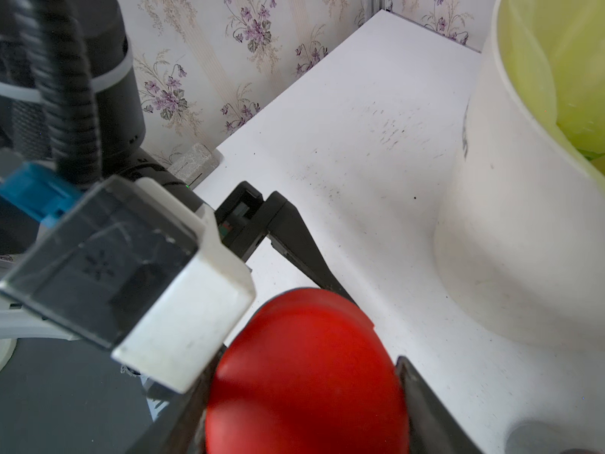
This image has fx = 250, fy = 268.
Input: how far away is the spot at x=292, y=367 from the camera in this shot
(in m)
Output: around 0.079 m
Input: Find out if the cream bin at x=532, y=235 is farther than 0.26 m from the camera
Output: no
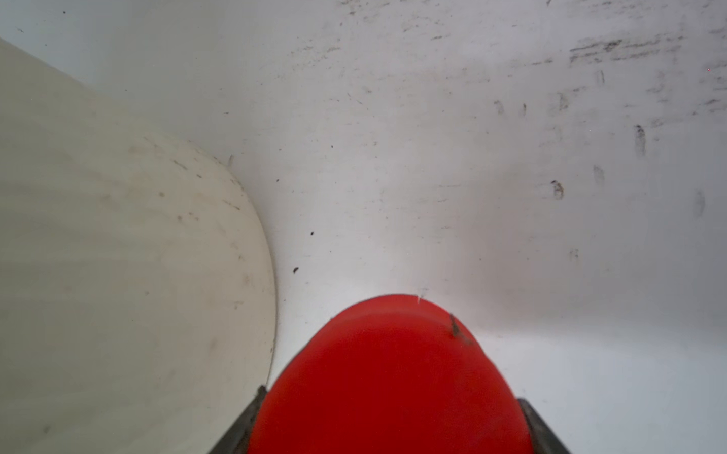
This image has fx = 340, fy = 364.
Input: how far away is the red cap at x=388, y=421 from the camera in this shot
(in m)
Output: around 0.073 m
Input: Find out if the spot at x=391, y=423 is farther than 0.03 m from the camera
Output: yes
